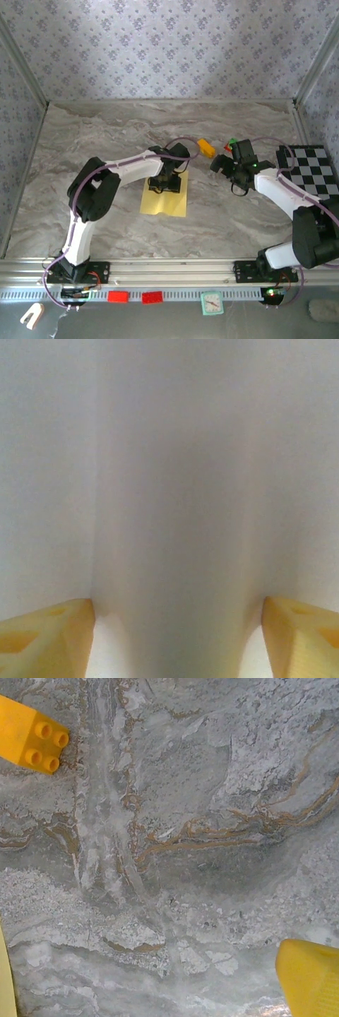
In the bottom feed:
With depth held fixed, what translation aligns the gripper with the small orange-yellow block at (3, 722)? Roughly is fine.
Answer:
left: 76 millimeters / up: 68 millimeters
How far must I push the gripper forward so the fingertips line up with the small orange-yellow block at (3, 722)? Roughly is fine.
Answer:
107 millimeters
